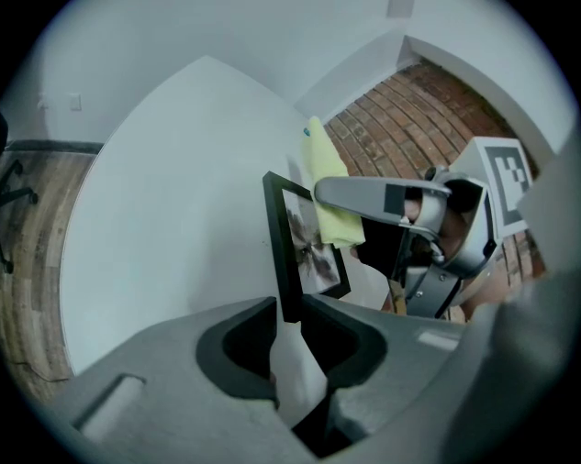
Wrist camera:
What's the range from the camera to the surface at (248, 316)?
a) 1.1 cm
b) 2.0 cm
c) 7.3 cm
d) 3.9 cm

c

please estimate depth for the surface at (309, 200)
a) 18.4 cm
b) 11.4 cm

a

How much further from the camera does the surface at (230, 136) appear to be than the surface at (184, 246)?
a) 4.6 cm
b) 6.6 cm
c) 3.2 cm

b

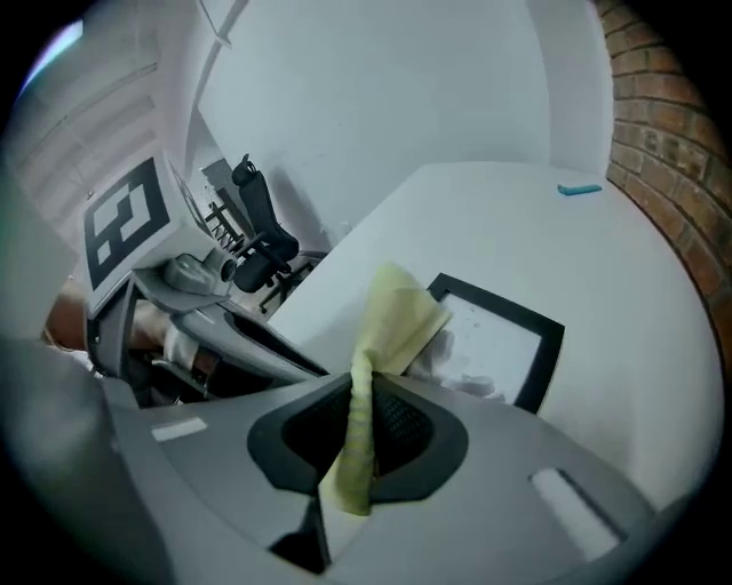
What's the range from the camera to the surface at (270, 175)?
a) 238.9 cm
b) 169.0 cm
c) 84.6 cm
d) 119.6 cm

d

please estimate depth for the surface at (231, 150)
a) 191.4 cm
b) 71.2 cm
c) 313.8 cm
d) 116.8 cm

d

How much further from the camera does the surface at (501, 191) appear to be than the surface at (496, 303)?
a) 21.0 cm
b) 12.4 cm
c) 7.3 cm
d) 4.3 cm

b

